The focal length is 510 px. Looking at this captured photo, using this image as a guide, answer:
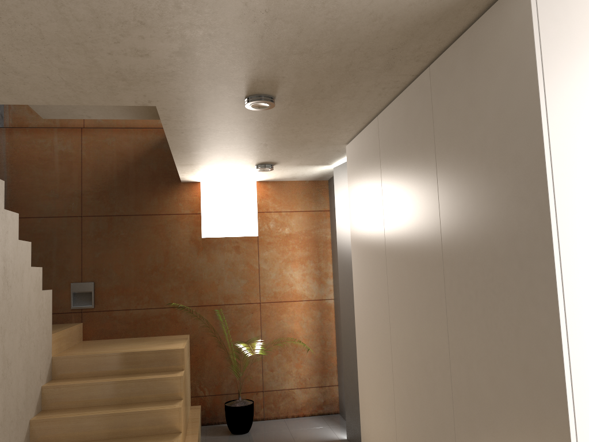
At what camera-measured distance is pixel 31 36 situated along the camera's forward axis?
6.80 ft

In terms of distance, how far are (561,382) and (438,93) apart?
1.38m

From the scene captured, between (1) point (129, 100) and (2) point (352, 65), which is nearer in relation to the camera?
(2) point (352, 65)

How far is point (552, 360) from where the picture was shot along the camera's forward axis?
1.65 m

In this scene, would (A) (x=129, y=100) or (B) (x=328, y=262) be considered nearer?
(A) (x=129, y=100)

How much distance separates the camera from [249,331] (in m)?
5.39

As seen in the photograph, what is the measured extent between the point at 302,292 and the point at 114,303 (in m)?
1.94

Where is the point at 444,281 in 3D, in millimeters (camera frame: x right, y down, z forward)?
(709, 286, 2404)

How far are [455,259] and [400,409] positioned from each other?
3.91 ft

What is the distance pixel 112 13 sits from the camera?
75.5 inches

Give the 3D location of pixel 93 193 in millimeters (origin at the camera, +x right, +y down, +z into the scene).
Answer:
(-2080, -289, 5278)

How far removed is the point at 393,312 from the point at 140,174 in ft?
11.0

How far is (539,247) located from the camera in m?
1.70

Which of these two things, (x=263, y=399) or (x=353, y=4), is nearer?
(x=353, y=4)

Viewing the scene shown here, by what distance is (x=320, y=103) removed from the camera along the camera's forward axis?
3.05 m

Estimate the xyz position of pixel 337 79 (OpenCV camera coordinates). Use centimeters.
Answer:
(22, -74, 267)

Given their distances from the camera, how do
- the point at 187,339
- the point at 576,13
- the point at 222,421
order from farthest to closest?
the point at 222,421, the point at 187,339, the point at 576,13

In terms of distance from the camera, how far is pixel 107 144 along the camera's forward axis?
535 centimetres

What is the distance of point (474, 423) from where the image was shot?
2159 mm

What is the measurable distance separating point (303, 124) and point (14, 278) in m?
2.19

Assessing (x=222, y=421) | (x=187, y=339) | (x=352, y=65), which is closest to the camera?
(x=352, y=65)

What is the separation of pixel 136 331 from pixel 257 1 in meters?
4.13

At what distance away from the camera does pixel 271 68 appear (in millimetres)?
2495
